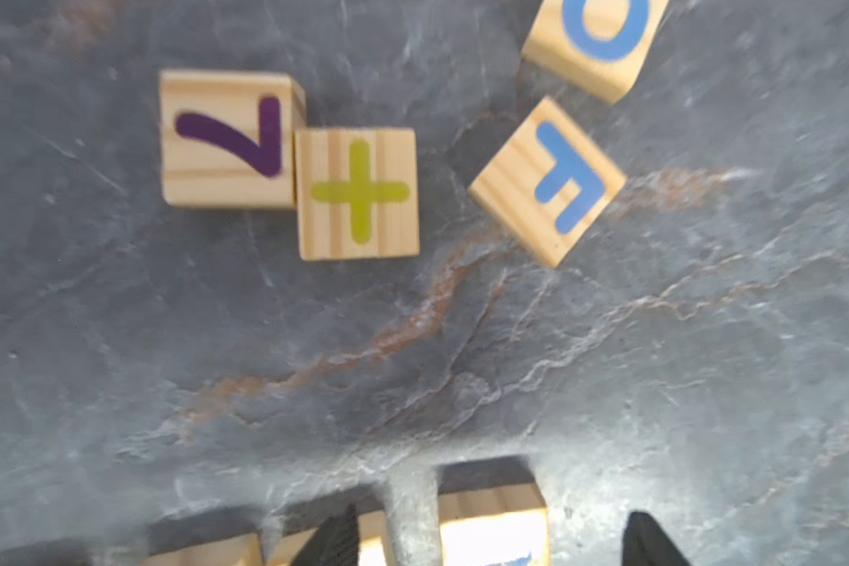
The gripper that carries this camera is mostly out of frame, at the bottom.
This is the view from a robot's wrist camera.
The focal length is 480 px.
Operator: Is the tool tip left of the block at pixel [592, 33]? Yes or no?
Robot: Yes
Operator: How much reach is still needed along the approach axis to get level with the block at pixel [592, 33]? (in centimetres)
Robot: 7.3
